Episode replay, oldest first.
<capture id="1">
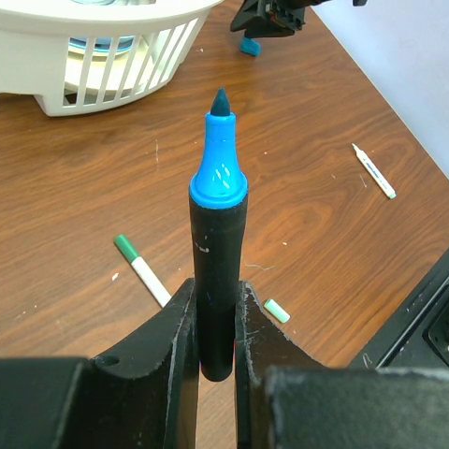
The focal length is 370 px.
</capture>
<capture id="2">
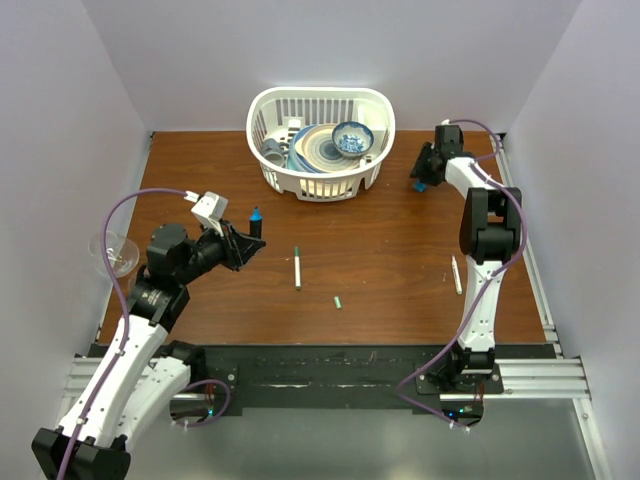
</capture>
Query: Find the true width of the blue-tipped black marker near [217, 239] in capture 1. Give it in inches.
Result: around 0.6 in
